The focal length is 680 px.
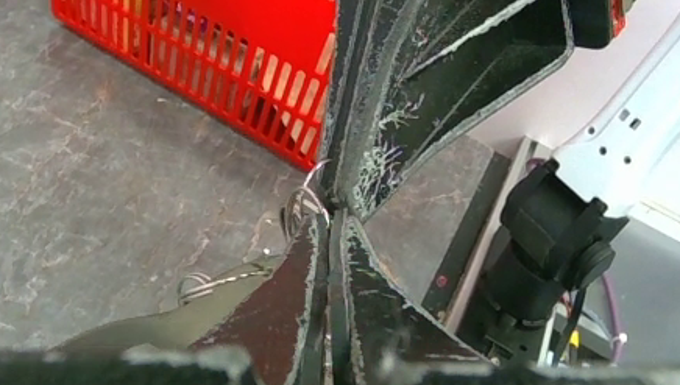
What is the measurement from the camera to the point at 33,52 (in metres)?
0.673

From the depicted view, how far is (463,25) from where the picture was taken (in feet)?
0.541

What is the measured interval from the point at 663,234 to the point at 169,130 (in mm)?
581

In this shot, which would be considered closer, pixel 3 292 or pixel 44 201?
pixel 3 292

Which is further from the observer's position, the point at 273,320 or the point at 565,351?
the point at 565,351

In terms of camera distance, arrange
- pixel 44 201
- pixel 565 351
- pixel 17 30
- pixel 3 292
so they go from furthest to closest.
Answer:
pixel 17 30
pixel 565 351
pixel 44 201
pixel 3 292

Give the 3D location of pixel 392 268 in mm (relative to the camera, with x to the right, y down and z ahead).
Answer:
(47, 68, 612)

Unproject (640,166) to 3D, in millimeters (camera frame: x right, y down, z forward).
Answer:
(216, -19, 484)

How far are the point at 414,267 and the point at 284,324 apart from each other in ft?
1.772

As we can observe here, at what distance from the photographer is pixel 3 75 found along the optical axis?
0.636 metres

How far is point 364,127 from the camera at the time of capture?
15.4cm

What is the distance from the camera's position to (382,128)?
0.514 ft

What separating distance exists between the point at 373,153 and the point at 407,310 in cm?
6.7

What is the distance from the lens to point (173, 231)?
56.0cm

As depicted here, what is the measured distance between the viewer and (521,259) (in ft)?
1.848

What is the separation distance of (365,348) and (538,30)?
127 millimetres

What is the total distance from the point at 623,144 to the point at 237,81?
0.348 meters

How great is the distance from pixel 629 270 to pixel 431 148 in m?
0.632

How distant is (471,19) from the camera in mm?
166

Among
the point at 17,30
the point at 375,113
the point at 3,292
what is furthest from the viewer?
the point at 17,30

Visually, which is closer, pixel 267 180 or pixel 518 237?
pixel 518 237

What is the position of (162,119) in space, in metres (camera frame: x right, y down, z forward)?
(-0.174, -0.073, 0.660)

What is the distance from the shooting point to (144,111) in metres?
0.663
